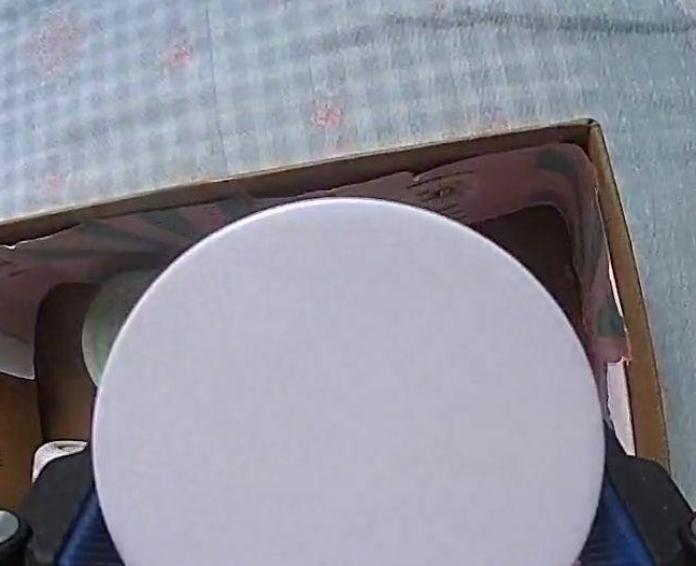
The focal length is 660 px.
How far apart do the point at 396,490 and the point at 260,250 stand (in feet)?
0.12

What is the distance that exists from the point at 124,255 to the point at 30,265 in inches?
2.07

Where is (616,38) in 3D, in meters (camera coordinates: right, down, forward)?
(0.139, -0.124, 0.303)

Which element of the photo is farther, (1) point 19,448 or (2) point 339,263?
(1) point 19,448

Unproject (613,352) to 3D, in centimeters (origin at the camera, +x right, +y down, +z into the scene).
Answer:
(9.7, 2.7, 22.8)

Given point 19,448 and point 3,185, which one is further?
point 3,185

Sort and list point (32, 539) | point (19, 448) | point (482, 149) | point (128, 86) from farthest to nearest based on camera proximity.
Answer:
1. point (128, 86)
2. point (19, 448)
3. point (482, 149)
4. point (32, 539)

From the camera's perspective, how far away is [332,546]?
0.08 m

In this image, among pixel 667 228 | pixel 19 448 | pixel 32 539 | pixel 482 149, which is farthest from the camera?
pixel 19 448

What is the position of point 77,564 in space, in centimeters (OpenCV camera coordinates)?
(-3.6, 3.9, 7.8)

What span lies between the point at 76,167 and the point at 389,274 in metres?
0.33

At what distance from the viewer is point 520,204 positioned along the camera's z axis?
0.29 m

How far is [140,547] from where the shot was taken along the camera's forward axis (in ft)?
0.27

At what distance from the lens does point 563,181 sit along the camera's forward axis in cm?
25.4

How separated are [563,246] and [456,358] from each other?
231 millimetres

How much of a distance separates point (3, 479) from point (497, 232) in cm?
27.9

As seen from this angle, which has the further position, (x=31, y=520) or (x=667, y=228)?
(x=667, y=228)

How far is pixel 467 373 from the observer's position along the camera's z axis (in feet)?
0.27

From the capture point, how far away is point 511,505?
0.264 ft

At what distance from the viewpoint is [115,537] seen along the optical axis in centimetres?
8.2

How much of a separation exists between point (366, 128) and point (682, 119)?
0.16 meters

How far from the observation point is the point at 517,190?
10.57 inches

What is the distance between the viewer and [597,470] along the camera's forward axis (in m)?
0.08
